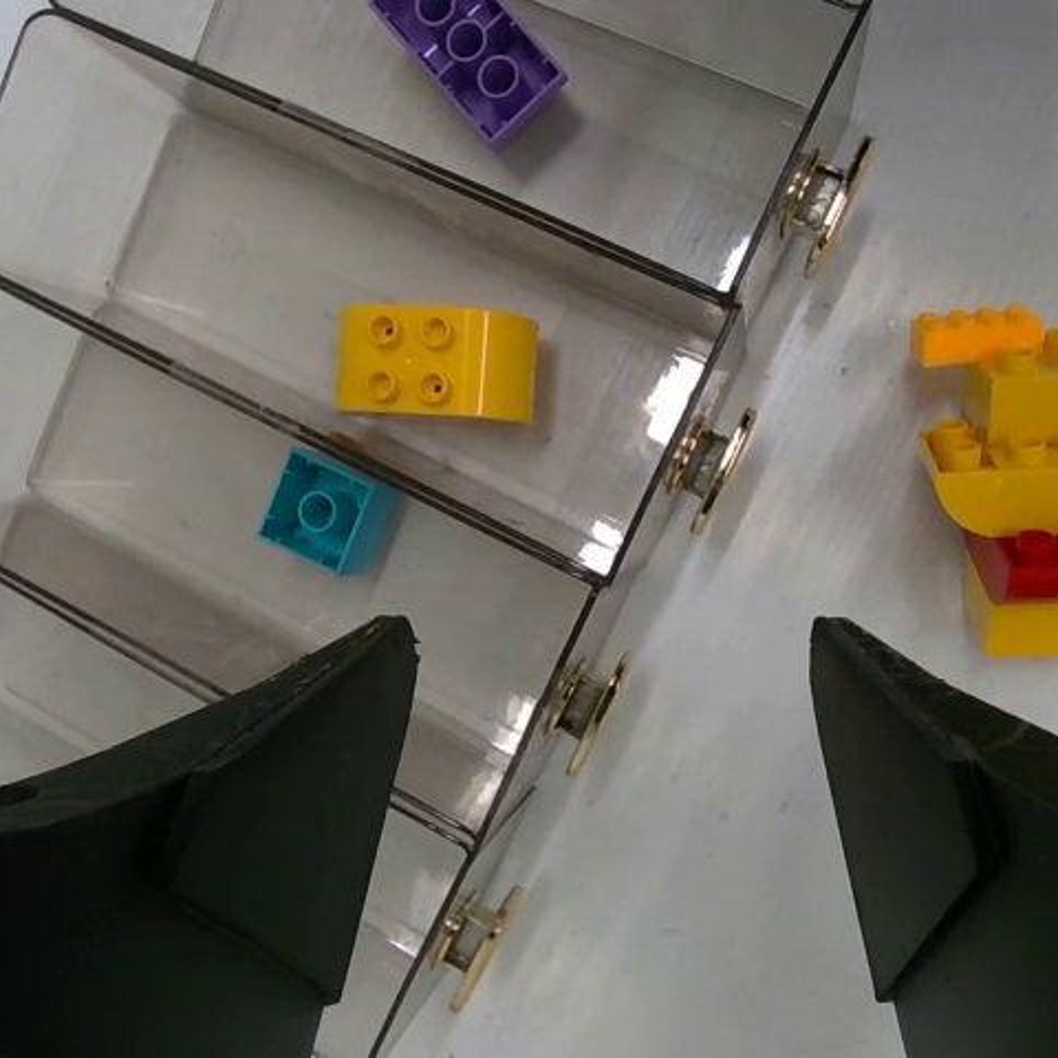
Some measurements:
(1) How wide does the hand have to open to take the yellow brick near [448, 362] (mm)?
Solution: 31
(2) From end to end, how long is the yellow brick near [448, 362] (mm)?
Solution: 58
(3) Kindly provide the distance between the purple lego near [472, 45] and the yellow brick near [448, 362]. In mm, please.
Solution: 109
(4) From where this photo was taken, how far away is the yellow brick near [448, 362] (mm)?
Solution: 250
